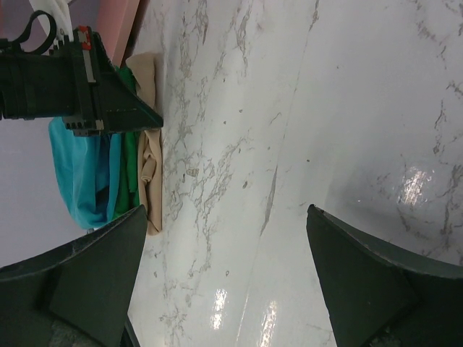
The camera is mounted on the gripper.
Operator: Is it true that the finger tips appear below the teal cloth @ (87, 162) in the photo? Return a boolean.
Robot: true
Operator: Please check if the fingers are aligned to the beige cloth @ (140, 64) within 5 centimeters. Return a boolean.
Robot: false
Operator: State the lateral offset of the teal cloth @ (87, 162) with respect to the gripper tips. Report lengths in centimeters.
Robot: left by 17.0
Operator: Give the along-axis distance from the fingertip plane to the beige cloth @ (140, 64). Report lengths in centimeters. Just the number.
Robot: 24.9
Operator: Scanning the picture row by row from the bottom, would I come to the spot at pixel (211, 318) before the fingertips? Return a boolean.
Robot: true
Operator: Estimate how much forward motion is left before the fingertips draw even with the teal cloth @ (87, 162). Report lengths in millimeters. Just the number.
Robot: 154
